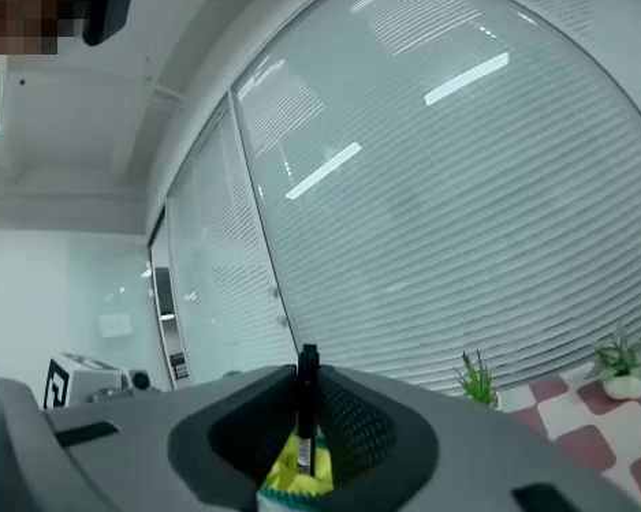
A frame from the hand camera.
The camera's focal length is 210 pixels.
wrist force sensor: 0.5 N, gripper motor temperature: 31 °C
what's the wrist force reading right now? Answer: the wrist force sensor reads 0.5 N.
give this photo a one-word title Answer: office
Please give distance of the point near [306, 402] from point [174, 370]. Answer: Approx. 102.1in
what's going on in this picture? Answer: a gripper is close to a yellow and green packet with a dark stick-like thing between its jaws, in a room with big glass panels and blinds.
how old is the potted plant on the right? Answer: can't tell from a photo
